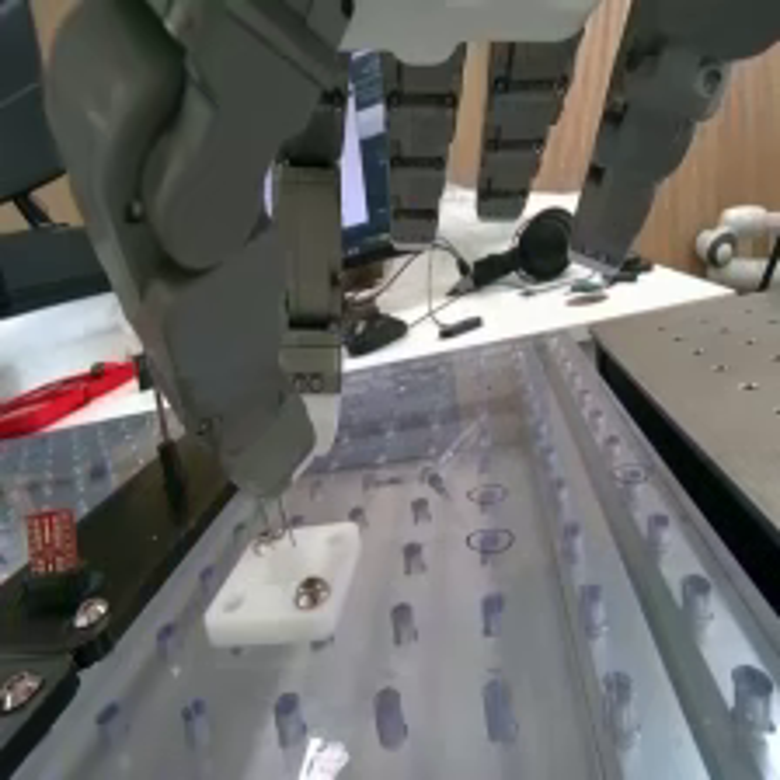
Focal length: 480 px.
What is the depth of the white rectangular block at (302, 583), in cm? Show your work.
Real size: about 4.1 cm
Edges: (221, 589), (350, 581)
Size in pixels = sqrt((350 - 221)^2 + (589 - 581)^2) = 129 px
Depth = focal length * real size / size in pixels = 480 * 4.1 / 129 = 15.3 cm
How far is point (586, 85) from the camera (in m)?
2.194
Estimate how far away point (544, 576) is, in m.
0.136
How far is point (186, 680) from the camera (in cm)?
13.1
